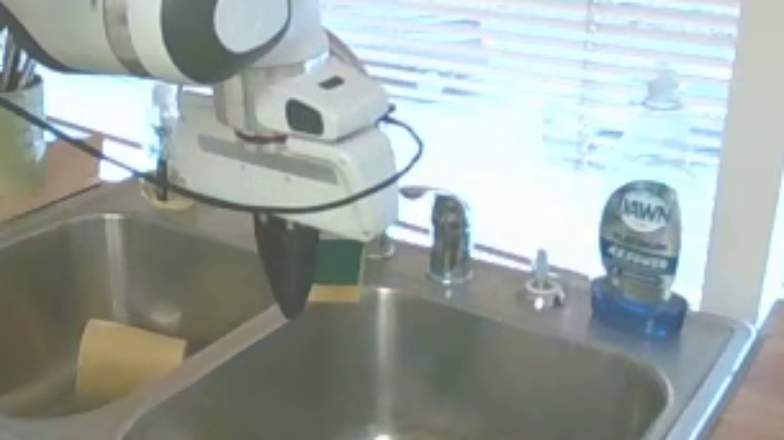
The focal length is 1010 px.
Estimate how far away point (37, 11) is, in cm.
64.7
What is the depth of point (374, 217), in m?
0.715
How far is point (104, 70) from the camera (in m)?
0.659
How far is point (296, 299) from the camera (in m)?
0.815
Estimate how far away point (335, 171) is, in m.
0.711
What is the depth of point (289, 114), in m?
0.696
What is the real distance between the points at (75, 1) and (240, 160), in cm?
19.0
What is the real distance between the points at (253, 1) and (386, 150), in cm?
15.0
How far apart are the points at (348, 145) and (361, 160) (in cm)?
1.4
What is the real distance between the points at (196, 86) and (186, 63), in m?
0.023
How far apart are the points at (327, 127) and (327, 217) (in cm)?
8.0
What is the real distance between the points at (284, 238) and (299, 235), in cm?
1.7
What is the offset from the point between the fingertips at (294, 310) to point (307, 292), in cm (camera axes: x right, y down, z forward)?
1.1, -1.5, -1.3
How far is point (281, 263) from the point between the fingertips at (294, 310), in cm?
4.7
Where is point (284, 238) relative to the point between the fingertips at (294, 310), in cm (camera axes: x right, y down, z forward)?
-0.6, -5.8, -4.6
